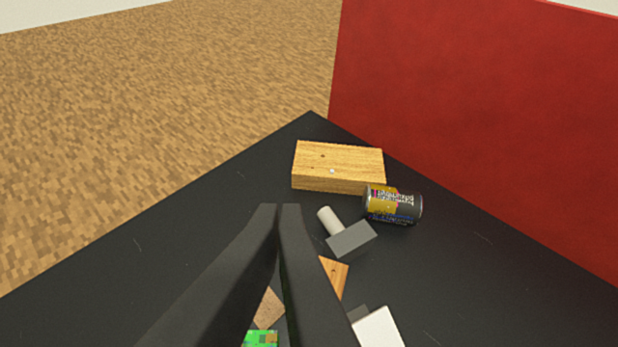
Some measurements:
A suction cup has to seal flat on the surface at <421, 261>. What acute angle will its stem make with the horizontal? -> 90°
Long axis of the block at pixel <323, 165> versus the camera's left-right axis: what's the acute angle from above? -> 5°
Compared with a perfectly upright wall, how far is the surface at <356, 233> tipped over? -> 90°
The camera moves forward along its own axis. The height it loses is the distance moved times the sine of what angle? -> 49°
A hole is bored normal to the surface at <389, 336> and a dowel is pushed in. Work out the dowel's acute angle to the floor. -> 68°
